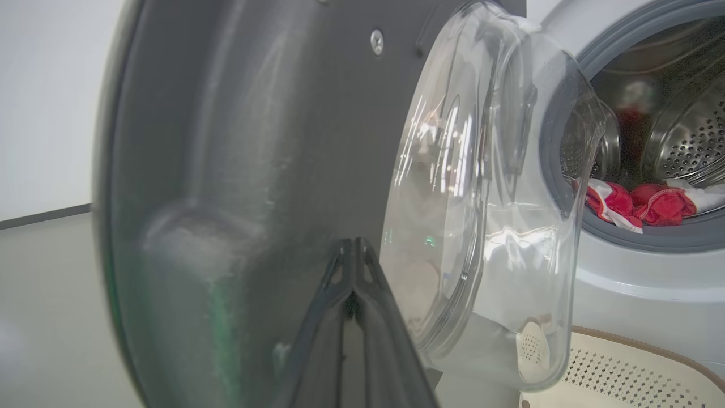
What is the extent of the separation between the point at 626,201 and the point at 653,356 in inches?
10.40

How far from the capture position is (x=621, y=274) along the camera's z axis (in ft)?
1.45

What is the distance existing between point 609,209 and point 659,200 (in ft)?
0.23

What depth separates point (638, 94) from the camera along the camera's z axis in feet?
1.86

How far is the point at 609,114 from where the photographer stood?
611 mm

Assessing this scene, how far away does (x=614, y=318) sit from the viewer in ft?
1.49

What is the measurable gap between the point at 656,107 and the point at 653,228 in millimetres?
340

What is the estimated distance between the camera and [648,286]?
0.42m

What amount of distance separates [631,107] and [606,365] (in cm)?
54.7

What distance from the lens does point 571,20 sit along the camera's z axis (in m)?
0.33

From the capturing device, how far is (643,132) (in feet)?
1.94

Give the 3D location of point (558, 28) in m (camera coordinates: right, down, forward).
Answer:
(0.252, -0.245, 0.341)

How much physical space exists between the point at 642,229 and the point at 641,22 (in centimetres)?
29.7

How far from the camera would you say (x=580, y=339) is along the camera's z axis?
1.603 feet

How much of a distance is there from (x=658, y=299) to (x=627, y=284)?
0.141ft

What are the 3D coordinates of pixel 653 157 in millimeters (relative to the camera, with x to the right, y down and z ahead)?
(665, -138, 598)

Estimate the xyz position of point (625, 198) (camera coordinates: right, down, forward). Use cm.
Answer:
(44.0, -3.4, 44.7)

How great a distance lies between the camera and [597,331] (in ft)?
1.56
